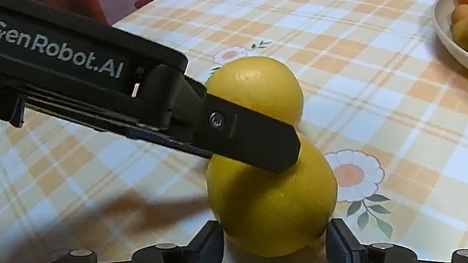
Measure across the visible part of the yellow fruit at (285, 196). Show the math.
Physical span: about 4.6 cm
Edges: (214, 213), (337, 185)
Span in the image = sqrt((337 - 214)^2 + (213 - 185)^2) = 126 px
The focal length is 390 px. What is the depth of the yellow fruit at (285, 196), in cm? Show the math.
Distance from the camera = focal length * physical span / span in the image = 390 * 4.6 / 126 = 14.2 cm
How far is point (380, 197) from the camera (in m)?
0.194
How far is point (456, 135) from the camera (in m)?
0.215
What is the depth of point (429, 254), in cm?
16.3
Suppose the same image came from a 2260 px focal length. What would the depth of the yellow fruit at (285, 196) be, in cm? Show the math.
Distance from the camera = focal length * physical span / span in the image = 2260 * 4.6 / 126 = 82.5 cm
